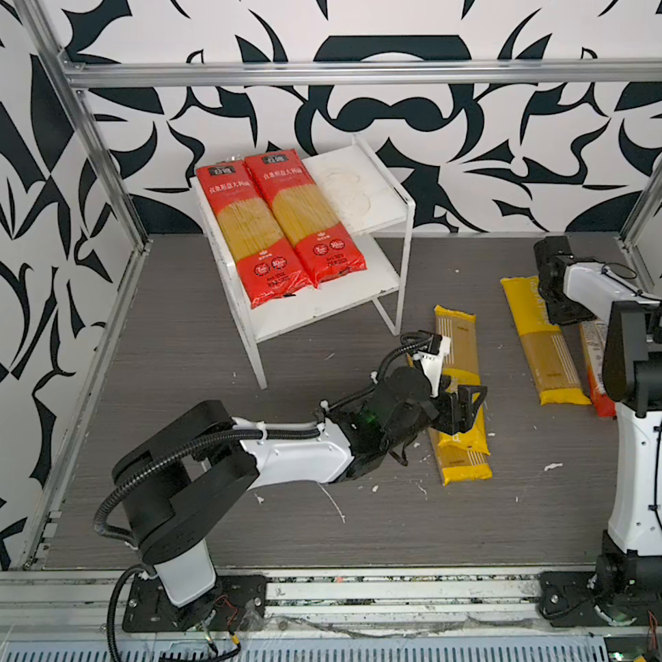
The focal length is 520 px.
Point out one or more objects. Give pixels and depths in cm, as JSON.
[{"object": "white two-tier shelf", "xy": [376, 206], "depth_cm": 81.6}, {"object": "white slotted cable duct", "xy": [522, 654], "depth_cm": 71.8}, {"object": "aluminium base rail", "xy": [14, 604], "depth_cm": 76.5}]
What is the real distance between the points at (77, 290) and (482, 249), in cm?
89.6
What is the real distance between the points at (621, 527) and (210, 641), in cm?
57.0
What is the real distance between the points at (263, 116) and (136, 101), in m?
0.24
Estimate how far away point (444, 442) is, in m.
0.86
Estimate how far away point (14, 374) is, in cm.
84.7
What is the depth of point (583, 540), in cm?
82.1
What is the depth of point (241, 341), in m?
0.91
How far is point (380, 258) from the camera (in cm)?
98.1
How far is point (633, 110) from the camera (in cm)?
105.2
